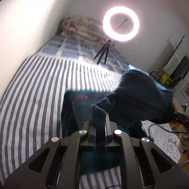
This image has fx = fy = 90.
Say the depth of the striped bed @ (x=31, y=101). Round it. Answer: ~24 cm.
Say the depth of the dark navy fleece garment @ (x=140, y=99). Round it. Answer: ~16 cm.
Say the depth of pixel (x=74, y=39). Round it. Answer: ~88 cm.
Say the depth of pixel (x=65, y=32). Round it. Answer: ~82 cm.
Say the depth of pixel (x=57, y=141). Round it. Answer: ~7 cm.
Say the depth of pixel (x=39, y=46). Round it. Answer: ~49 cm.
